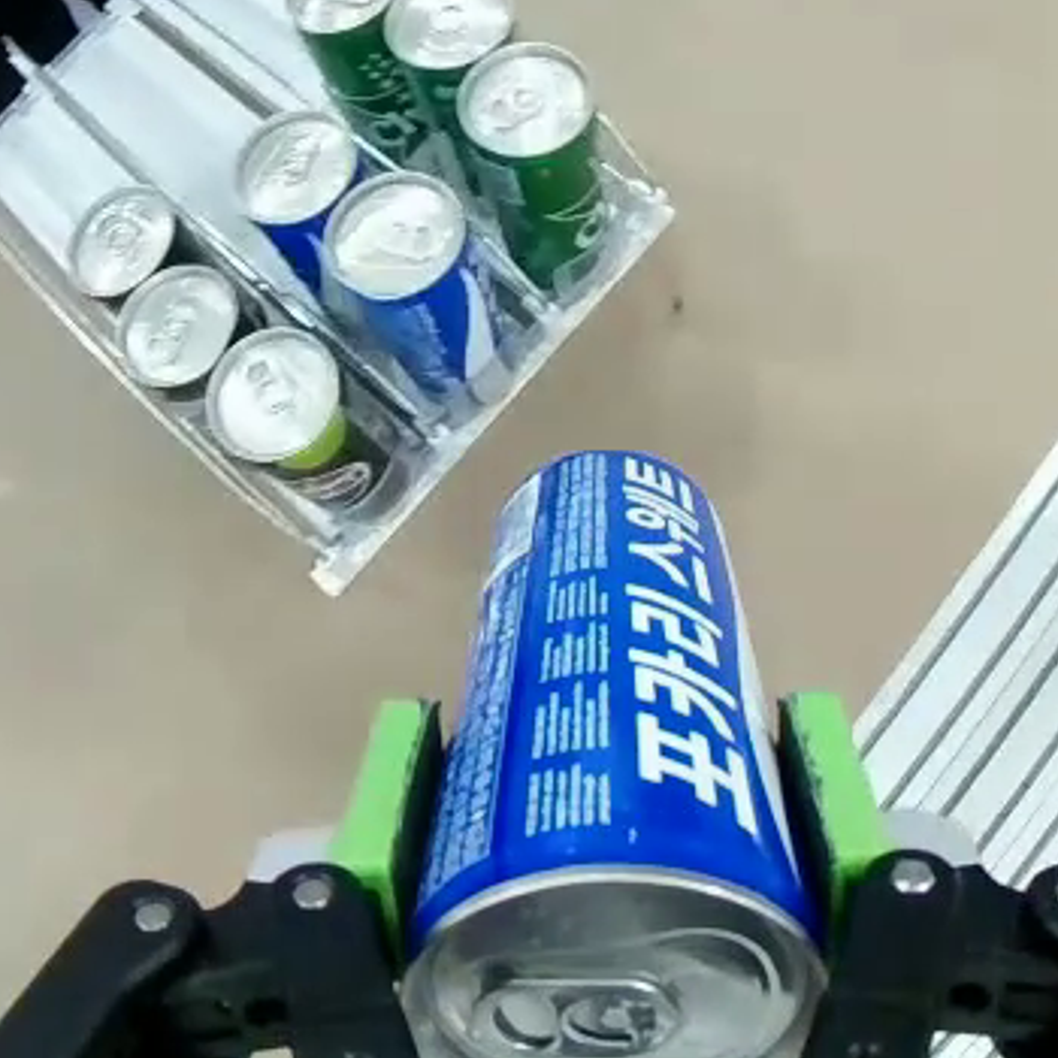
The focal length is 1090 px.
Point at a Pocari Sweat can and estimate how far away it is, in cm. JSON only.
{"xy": [615, 923], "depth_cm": 10.3}
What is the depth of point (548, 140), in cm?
39.7
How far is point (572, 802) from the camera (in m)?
0.110
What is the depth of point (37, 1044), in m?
0.077
